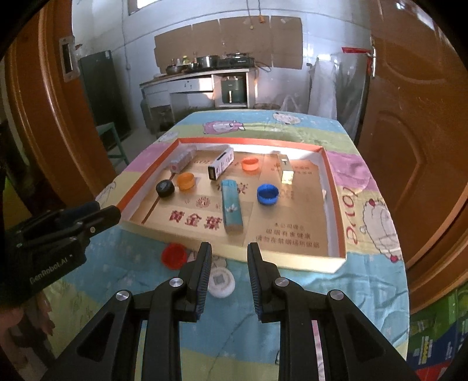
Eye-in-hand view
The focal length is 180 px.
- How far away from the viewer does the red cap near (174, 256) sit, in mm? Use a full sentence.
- The estimated depth of the red cap near (174, 256) from the camera is 194 millimeters.
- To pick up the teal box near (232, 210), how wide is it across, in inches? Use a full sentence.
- The span of the teal box near (232, 210) from edge to edge is 0.9 inches.
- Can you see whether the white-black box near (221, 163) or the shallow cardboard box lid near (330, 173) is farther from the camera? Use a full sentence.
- For the white-black box near (221, 163) versus the shallow cardboard box lid near (330, 173), the deeper object is the white-black box.
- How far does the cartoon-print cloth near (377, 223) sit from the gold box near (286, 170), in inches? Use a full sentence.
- The direct distance between the gold box near (286, 170) and the cartoon-print cloth near (377, 223) works out to 6.7 inches.
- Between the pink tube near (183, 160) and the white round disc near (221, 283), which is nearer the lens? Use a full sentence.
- Out of the white round disc near (221, 283) and the pink tube near (183, 160), closest to the camera is the white round disc.
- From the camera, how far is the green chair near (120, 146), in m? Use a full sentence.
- The camera sees the green chair near (120, 146) at a depth of 1.439 meters.
